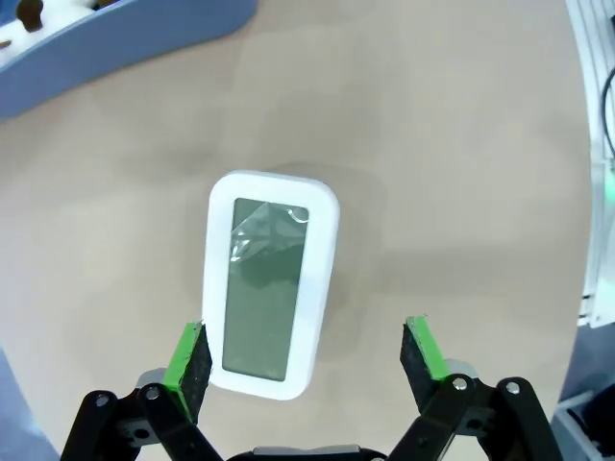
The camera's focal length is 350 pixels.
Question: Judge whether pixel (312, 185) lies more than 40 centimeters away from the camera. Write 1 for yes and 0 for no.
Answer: 0

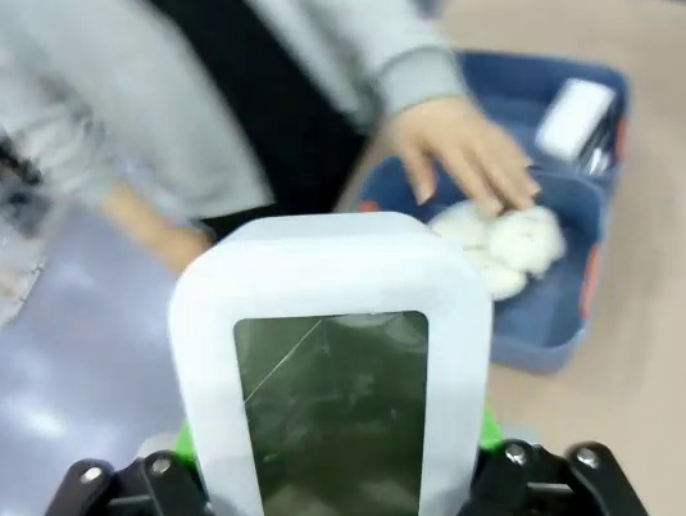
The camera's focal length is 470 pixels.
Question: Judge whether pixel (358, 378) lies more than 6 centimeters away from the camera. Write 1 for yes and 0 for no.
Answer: 1

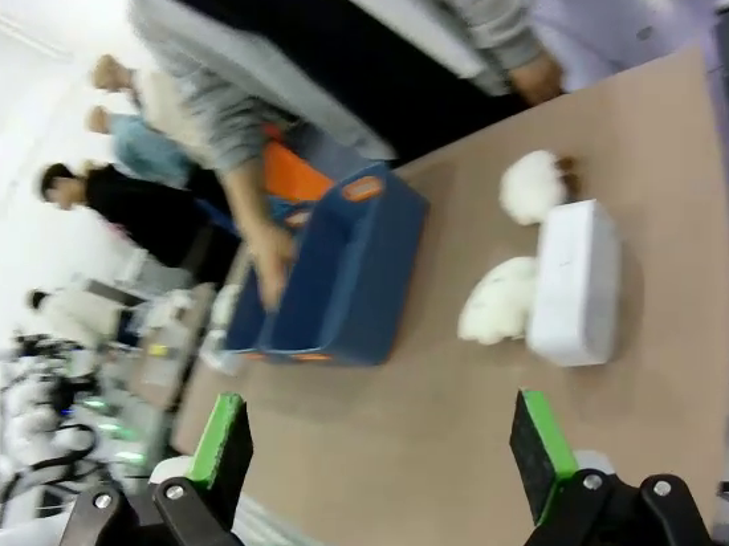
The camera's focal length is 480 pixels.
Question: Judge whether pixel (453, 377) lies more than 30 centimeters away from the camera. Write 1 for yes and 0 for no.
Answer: 1

